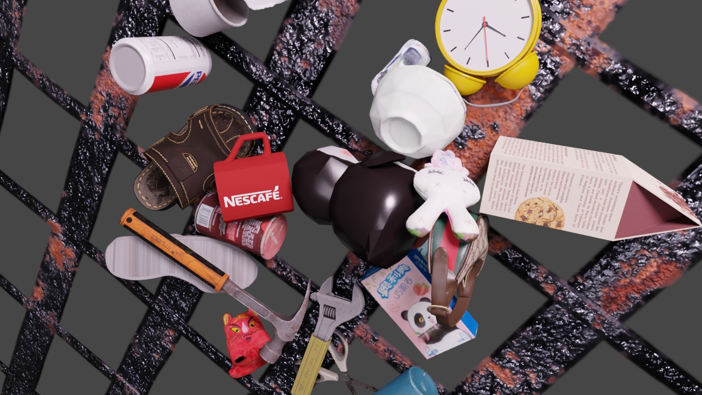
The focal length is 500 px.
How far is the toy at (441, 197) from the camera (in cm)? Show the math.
Opposite edges: (453, 152), (453, 233)
Actual span parallel to the image plane: about 8.9 cm
Span in pixels = 233 - 152 = 81 px
Distance from the camera = focal length * actual span / span in pixels = 500 * 8.9 / 81 = 54.9 cm
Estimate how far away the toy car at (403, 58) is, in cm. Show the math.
Opposite edges: (371, 83), (428, 50)
Actual span parallel to the image plane: about 8.2 cm
Span in pixels = sqrt((428 - 371)^2 + (83 - 50)^2) = 66 px
Distance from the camera = focal length * actual span / span in pixels = 500 * 8.2 / 66 = 62.1 cm
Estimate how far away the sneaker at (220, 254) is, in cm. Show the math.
Opposite edges: (106, 248), (257, 273)
Actual span parallel to the image plane: about 25.2 cm
Span in pixels = sqrt((257 - 106)^2 + (273 - 248)^2) = 153 px
Distance from the camera = focal length * actual span / span in pixels = 500 * 25.2 / 153 = 82.4 cm
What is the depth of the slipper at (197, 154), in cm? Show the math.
Opposite edges: (137, 200), (248, 116)
Actual span parallel to the image plane: about 21.0 cm
Span in pixels = sqrt((248 - 137)^2 + (200 - 116)^2) = 139 px
Distance from the camera = focal length * actual span / span in pixels = 500 * 21.0 / 139 = 75.5 cm
